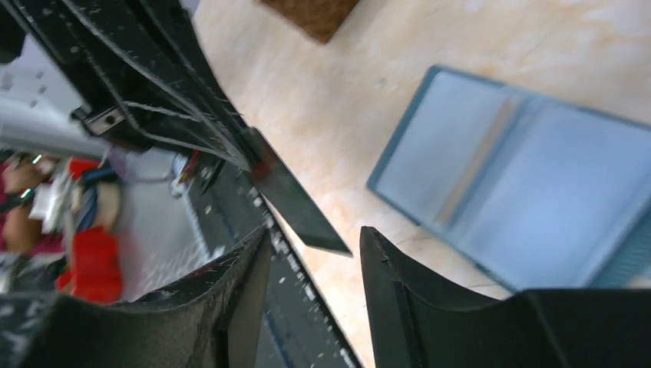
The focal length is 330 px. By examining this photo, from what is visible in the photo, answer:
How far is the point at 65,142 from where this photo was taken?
2.174 feet

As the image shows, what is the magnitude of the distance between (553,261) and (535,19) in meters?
0.143

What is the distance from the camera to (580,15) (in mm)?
182

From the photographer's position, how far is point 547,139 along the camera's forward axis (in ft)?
0.599

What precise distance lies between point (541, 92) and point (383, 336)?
17.1 centimetres

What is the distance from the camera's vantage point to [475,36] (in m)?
0.223

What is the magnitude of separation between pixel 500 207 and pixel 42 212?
146.7cm

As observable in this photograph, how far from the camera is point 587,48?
0.177 m

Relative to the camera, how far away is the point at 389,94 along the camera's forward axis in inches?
10.48

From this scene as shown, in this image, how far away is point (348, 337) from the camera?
256 millimetres

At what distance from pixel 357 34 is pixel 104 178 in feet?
2.242

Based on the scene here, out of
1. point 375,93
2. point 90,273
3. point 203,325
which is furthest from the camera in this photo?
point 90,273

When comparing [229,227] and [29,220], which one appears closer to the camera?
[229,227]

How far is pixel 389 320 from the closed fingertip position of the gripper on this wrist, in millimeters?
63

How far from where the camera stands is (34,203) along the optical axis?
1.164m

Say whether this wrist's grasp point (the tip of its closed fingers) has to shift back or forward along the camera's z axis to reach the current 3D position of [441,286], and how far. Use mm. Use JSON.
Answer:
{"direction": "back", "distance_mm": 69}

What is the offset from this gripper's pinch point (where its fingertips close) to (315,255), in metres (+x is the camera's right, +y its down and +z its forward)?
(-0.005, 0.041, 0.146)

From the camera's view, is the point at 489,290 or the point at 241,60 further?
the point at 241,60

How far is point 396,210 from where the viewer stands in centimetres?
24.3

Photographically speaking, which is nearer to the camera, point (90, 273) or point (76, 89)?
point (76, 89)

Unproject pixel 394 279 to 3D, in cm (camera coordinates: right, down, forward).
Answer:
(1.8, 2.4, 8.7)

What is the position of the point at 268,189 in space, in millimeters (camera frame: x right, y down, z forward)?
(-32, 2, 188)

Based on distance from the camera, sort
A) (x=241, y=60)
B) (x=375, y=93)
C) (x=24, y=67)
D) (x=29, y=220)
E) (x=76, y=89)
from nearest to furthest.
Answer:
(x=76, y=89), (x=375, y=93), (x=24, y=67), (x=241, y=60), (x=29, y=220)

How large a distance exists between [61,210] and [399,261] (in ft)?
4.825

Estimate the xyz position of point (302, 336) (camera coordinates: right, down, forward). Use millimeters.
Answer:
(-20, 131, 286)

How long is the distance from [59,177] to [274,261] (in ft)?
4.214

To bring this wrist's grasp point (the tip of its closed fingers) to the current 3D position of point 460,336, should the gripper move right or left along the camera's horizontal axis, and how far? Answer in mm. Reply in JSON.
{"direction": "right", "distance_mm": 25}
